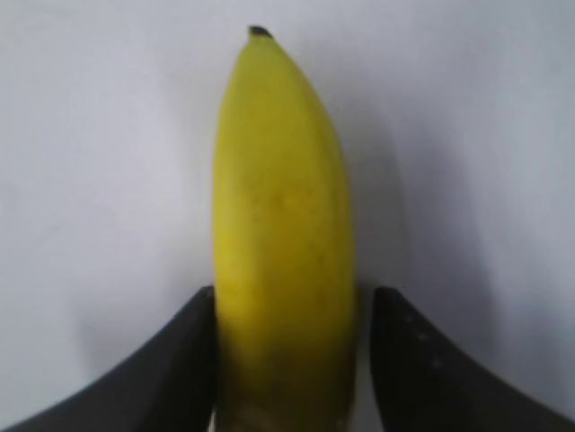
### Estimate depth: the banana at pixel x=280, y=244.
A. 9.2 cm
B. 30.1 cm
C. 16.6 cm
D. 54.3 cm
A

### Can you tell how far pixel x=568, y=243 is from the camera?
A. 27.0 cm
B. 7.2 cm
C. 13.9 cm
C

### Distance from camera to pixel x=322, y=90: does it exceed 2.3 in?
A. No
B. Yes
B

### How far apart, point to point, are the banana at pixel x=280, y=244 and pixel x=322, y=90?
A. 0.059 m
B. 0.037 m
A

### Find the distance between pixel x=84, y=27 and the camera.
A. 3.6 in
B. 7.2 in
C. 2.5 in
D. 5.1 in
D

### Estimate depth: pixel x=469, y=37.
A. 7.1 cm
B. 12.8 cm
B

